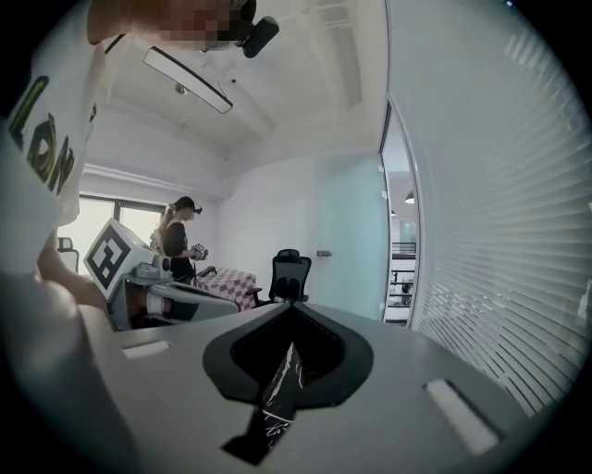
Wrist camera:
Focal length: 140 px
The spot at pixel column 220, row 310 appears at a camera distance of 135 mm.
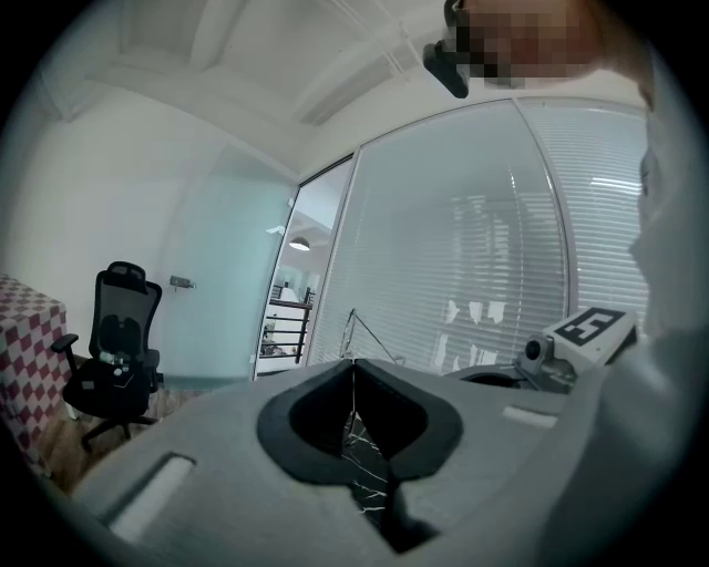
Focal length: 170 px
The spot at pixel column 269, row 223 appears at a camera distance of 1603 mm.
